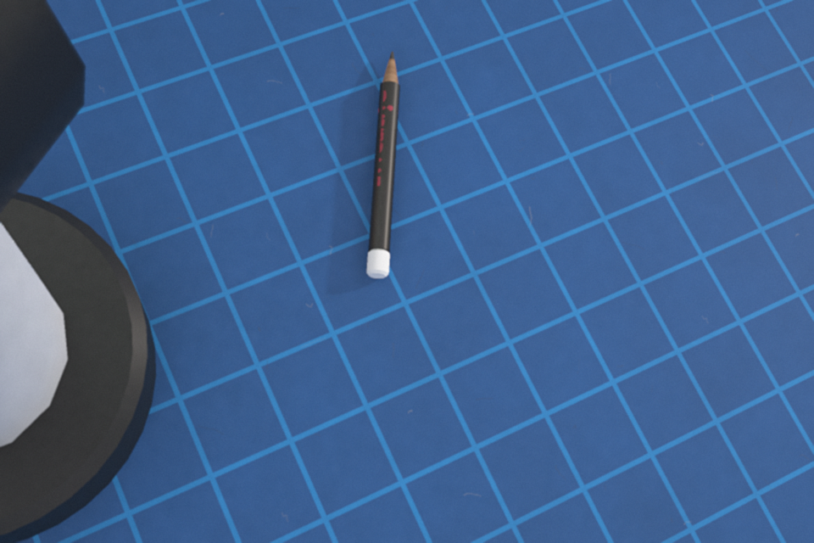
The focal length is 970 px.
Q: For this image, determine the depth of the pen located at <384, 174>.
(A) 66.6 cm (B) 36.6 cm
A: B
Q: Which one is closer to the lens, the point at <131, 184> or the point at <22, 97>, in this image?
(A) the point at <22, 97> (B) the point at <131, 184>
A: A
Q: The point at <616, 178> — depth?
(A) 19.9 cm (B) 75.8 cm (C) 38.8 cm
A: C
Q: Camera distance of the point at <71, 437>?
(A) 19.1 cm (B) 12.3 cm (C) 29.4 cm (D) 45.4 cm
A: C
Q: Tell me how far into the scene the point at <138, 383> sits, measured from the camera.
(A) 30.5 cm (B) 16.3 cm (C) 57.0 cm
A: A
Q: Work out how far the pen located at <384, 174> is from the point at <377, 137>.
(A) 3.1 cm (B) 1.6 cm
A: B
